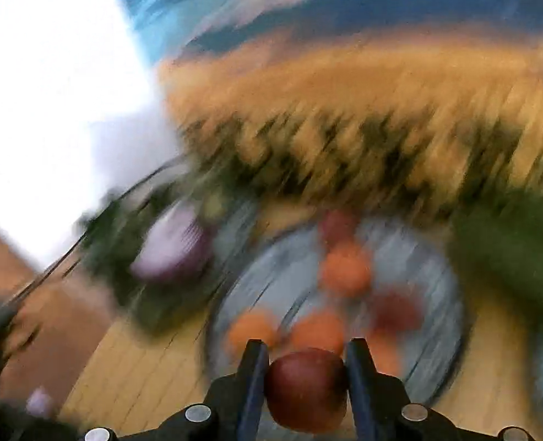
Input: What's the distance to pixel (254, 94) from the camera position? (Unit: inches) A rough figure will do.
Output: Approximately 10 inches.
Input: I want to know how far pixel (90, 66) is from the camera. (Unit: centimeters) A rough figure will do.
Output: It's about 35 centimeters away.
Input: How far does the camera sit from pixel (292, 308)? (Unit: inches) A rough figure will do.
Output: Roughly 9 inches from the viewpoint.
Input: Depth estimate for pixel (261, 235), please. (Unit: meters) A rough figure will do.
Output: Roughly 0.30 meters.
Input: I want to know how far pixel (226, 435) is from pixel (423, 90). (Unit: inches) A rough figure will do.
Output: Roughly 8 inches in a straight line.
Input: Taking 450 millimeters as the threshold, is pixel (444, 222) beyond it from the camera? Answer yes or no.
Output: no
